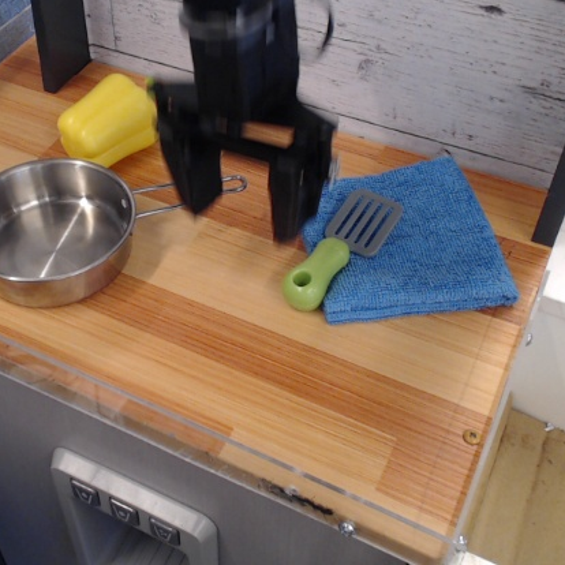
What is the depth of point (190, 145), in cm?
40.4
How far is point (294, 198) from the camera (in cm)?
37.2
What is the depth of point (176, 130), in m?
0.40
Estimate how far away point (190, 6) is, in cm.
34.2
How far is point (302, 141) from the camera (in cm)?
36.5
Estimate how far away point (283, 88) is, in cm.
38.1
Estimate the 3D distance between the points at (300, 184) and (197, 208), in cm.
7.5
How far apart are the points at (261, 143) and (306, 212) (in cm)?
4.4
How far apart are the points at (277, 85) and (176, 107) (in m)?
0.05
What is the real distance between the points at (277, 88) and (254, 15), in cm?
4.6
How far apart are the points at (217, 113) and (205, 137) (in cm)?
2.8
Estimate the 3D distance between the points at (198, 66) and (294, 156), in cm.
5.7
